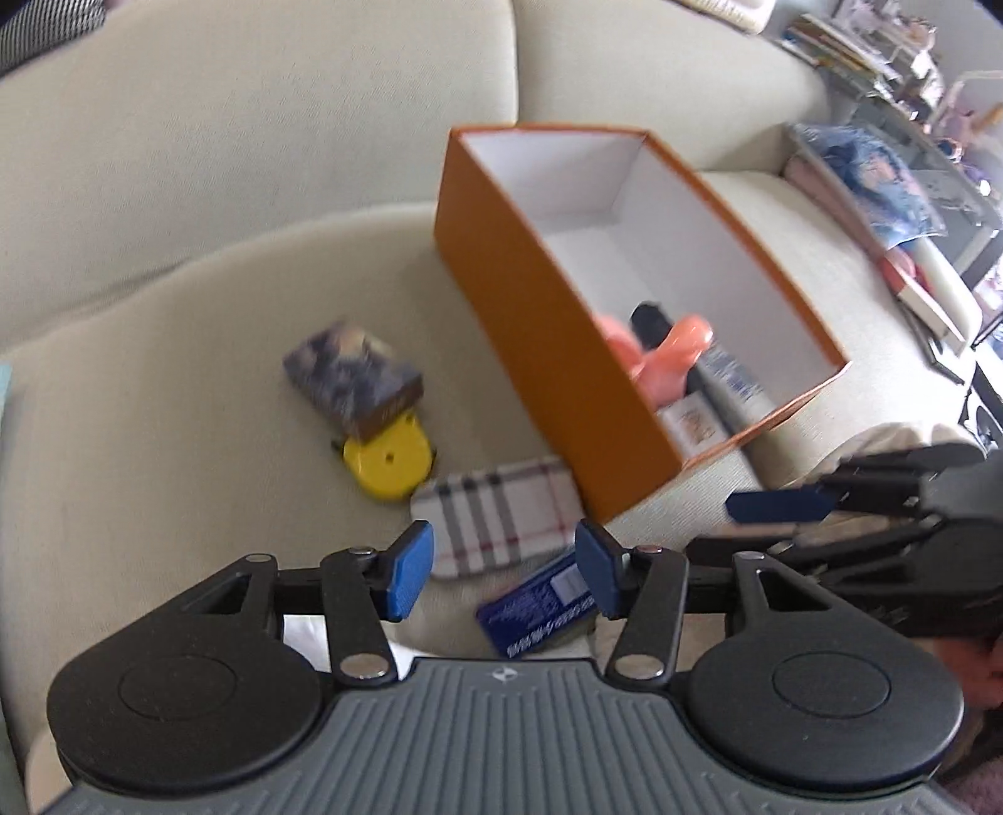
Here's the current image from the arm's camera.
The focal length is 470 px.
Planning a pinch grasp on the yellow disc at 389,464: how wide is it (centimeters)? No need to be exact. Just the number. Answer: 5
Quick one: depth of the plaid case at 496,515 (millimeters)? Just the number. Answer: 284
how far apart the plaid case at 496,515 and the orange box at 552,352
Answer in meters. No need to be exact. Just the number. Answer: 0.11
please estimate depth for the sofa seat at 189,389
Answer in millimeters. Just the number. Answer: 293
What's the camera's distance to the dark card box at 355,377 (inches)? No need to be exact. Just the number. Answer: 11
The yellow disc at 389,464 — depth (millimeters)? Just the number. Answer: 286
